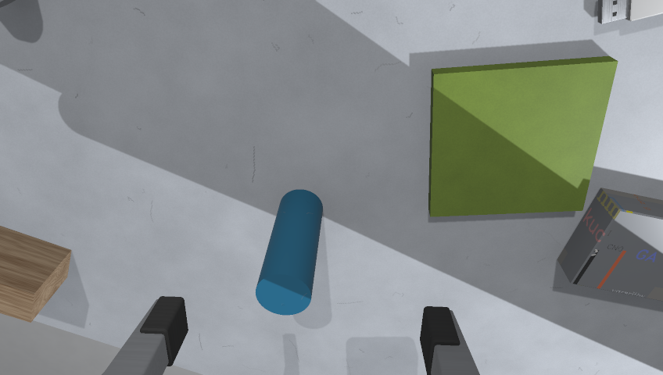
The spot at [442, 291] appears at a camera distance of 32 cm.
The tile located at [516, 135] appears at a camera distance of 25 cm.
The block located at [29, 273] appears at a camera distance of 30 cm.
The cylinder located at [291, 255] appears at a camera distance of 23 cm.
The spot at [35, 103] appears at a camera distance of 26 cm.
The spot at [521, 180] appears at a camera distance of 26 cm.
